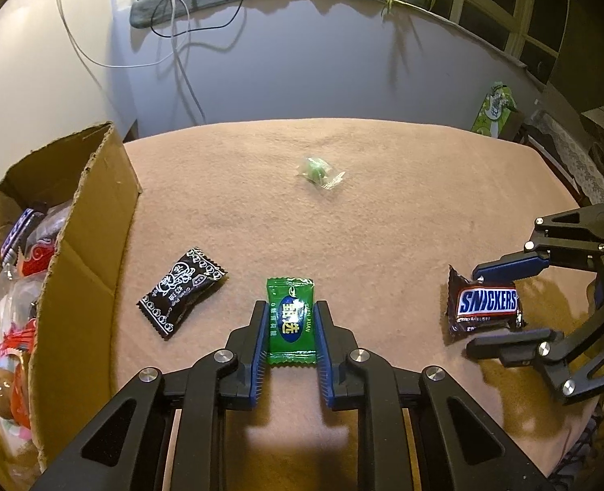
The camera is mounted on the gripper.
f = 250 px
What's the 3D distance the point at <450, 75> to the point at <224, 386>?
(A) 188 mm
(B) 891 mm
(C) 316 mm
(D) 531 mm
(B)
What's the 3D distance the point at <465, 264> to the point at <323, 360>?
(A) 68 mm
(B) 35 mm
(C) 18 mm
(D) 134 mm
(D)
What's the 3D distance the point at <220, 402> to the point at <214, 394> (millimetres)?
7 mm
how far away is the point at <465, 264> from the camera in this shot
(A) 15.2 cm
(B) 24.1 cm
(A)
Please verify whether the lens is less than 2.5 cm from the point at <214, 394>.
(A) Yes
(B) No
(B)
